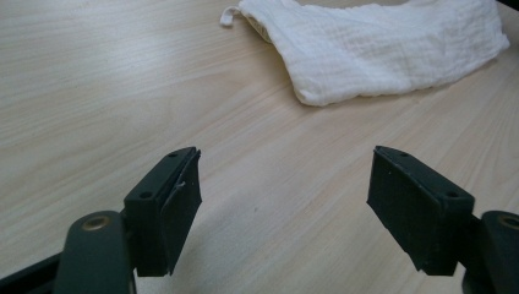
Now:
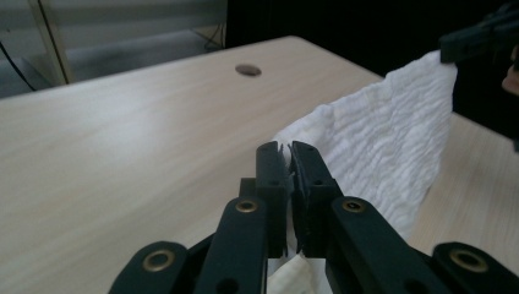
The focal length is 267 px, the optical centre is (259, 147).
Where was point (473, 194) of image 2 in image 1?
[499, 59]
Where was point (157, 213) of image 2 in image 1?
[146, 16]
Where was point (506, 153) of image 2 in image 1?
out of view
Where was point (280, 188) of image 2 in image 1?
on the gripper
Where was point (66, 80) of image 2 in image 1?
out of view
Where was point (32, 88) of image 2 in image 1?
out of view
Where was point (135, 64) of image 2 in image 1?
out of view
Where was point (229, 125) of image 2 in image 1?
out of view
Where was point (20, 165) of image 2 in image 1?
out of view
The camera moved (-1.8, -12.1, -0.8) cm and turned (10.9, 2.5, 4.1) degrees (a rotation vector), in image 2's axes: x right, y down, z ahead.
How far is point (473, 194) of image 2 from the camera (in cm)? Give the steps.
In image 1: (499, 59)
Lens distortion: small
With the camera's turn undone = (499, 59) rotated by (-10.9, -2.5, -4.1) degrees = (464, 100)
Shift in y = 100 - 194 = -94 px
Pixels from centre = 100 - 147 = -47 px
Depth = (focal length · move down - pixels from centre · move ahead) / shift = (267 · (-12.1) - (-47) · (-0.8)) / (-94) = (-3230.7 - 37.6) / (-94) = -3268.3 / (-94) = 34.8 cm
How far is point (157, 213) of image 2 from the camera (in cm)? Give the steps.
In image 1: (146, 16)
Lens distortion: small
With the camera's turn undone = (146, 16) rotated by (-10.9, -2.5, -4.1) degrees = (133, 81)
Shift in y = 81 - 213 = -132 px
Pixels from centre = 81 - 147 = -66 px
Depth = (focal length · move down - pixels from centre · move ahead) / shift = (267 · (-12.1) - (-66) · (-0.8)) / (-132) = (-3230.7 - 52.8) / (-132) = -3283.5 / (-132) = 24.9 cm
